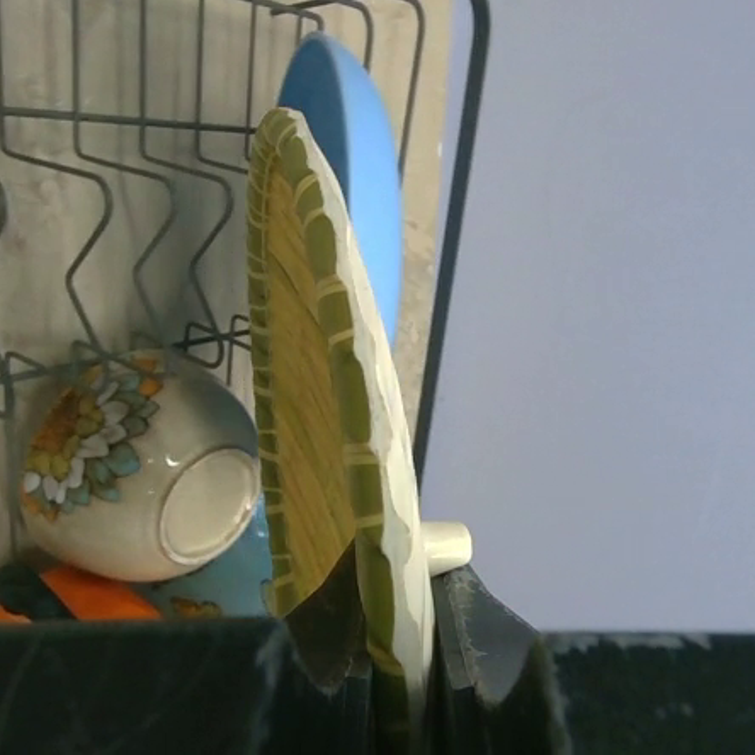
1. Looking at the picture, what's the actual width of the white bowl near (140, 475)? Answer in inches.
From the image, the width of the white bowl near (140, 475) is estimated at 3.9 inches.
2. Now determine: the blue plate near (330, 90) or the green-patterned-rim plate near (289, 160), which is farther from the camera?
Of the blue plate near (330, 90) and the green-patterned-rim plate near (289, 160), the more remote from the camera is the blue plate.
